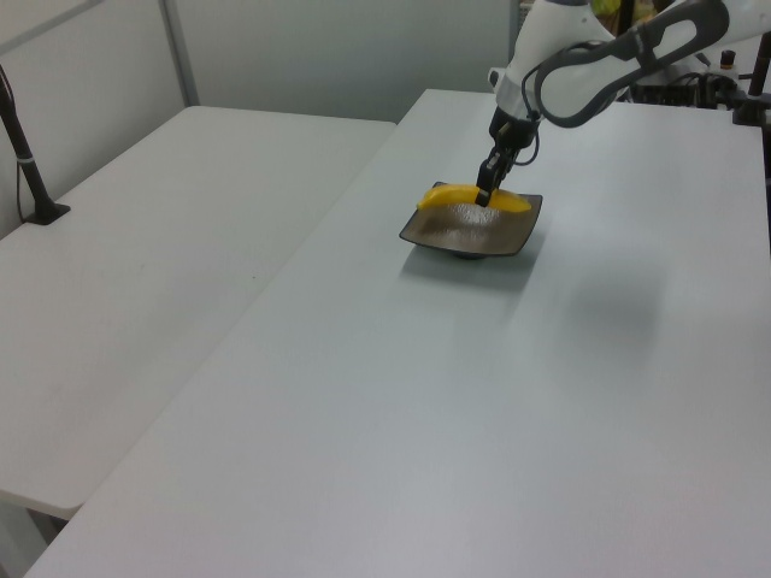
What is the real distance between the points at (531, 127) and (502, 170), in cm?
9.1
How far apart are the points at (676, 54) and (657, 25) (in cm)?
4.3
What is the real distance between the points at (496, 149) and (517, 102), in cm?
9.1
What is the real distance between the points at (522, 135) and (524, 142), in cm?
1.6
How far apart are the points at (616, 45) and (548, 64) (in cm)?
9.5
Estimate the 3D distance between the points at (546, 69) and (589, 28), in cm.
10.8
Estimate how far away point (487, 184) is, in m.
1.23
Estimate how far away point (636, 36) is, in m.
0.93
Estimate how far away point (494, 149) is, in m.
1.20
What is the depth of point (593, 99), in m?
0.99
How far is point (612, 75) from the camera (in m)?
0.96
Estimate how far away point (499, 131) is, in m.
1.18
